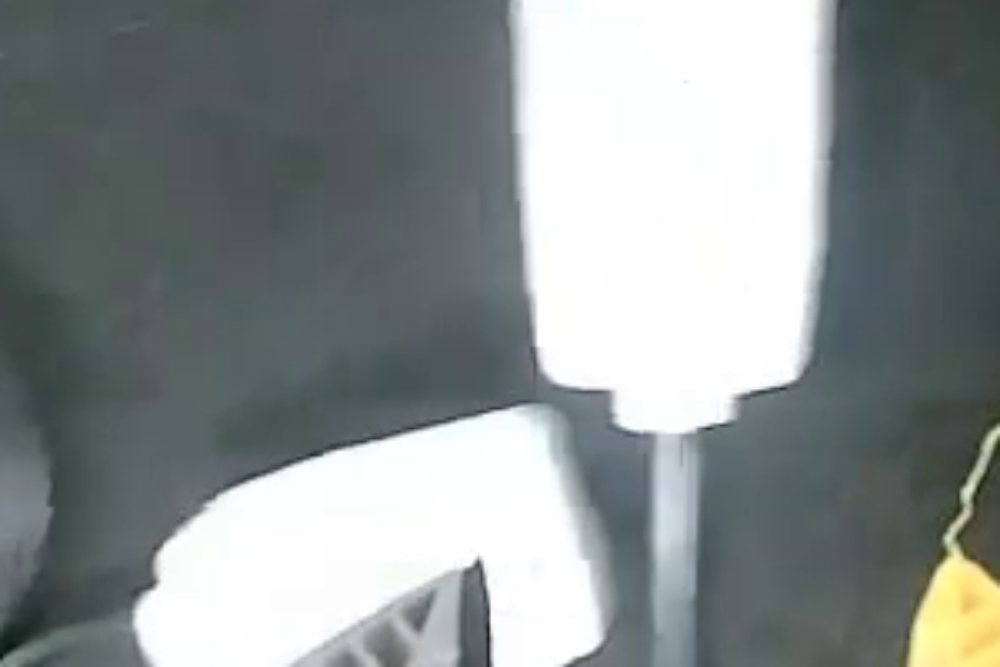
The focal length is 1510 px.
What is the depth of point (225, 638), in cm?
20.3
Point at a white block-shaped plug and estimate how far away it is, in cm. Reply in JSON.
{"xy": [675, 68], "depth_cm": 17.1}
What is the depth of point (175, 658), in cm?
20.8
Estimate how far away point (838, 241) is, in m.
0.20
